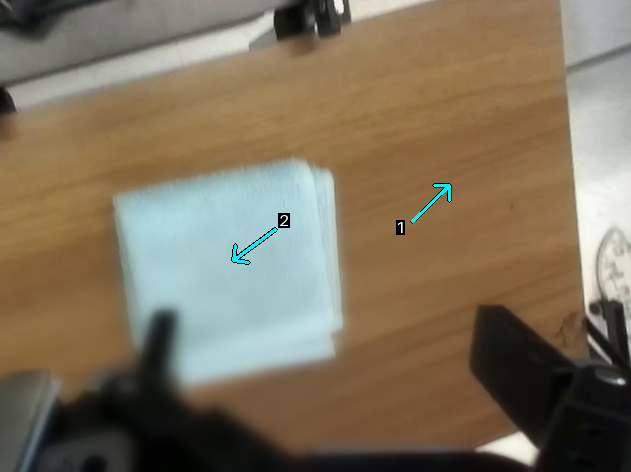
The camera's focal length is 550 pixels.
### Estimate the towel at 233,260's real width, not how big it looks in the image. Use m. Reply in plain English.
Probably around 0.187 m.

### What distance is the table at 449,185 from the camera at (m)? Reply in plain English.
Its depth is about 0.488 m.

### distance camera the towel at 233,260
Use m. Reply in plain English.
Depth: 0.461 m.

